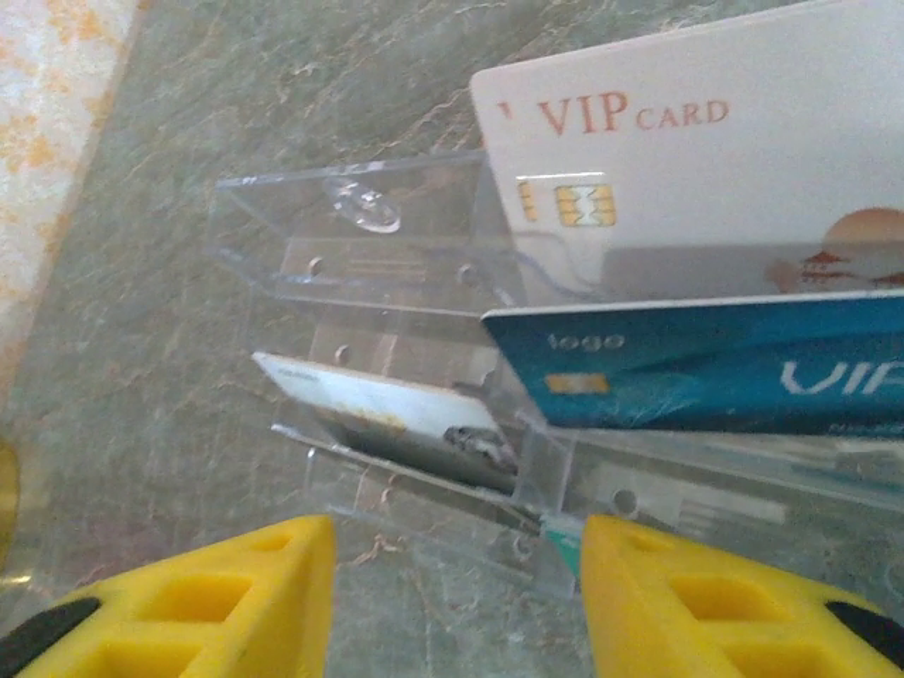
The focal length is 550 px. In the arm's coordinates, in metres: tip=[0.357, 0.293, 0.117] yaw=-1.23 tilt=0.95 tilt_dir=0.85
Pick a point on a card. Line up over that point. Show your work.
Card: pixel (742, 133)
Where the gripper would land: (573, 538)
Gap right in the image ~ 0.053 m
Gap up in the image ~ 0.059 m
Image right, in the arm's axes = (cos(yaw), sin(yaw)) = (cos(-1.23), sin(-1.23)) = (0.334, -0.942)
Image up, in the arm's axes = (-sin(yaw), cos(yaw)) = (0.942, 0.334)
Move = gap right * image right + gap up * image up = 0.053 * (0.334, -0.942) + 0.059 * (0.942, 0.334) = (0.073, -0.030) m
Goal = tip + move = (0.357, 0.293) + (0.073, -0.030) = (0.430, 0.263) m
Length of the move = sqrt(0.073**2 + (-0.030)**2) = 0.079 m
Lined up already (within 0.02 m)? 0.079 >= 0.02, so no
